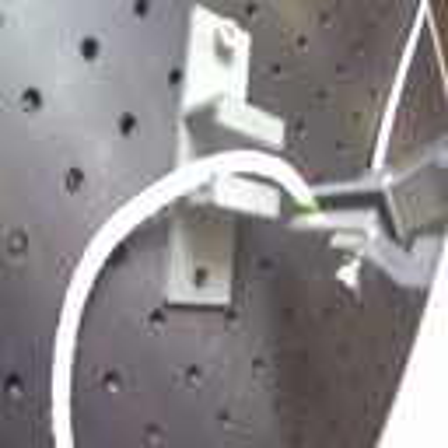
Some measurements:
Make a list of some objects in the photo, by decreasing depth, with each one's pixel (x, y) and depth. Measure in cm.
1. metal screw: [225, 36]; 13.9 cm
2. gray plastic bracket: [215, 113]; 11.8 cm

